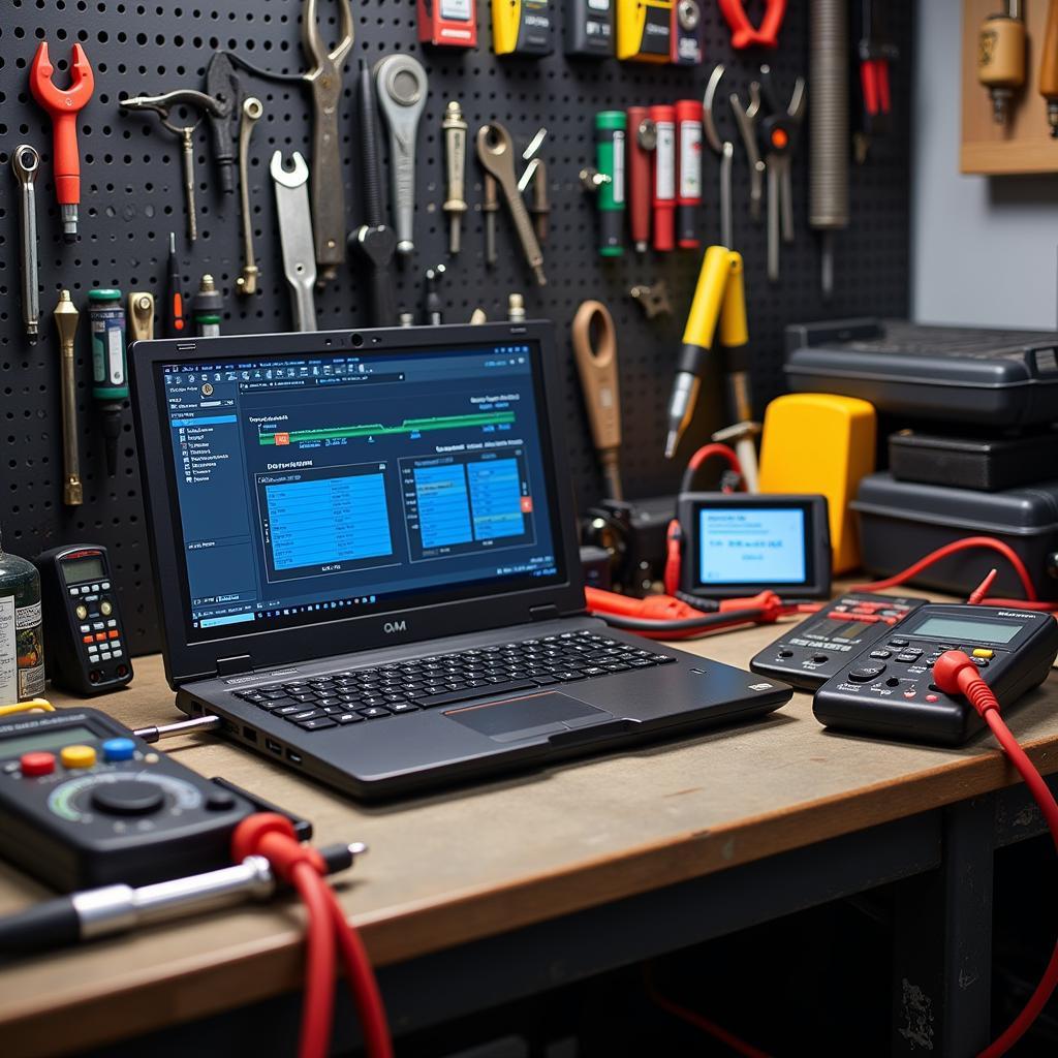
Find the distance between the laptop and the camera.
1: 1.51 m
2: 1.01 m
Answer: 1
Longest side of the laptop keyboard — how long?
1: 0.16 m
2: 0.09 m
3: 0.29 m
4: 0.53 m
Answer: 3
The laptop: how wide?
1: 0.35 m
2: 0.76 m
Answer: 1
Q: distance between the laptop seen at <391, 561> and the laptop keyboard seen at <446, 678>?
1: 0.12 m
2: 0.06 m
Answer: 1
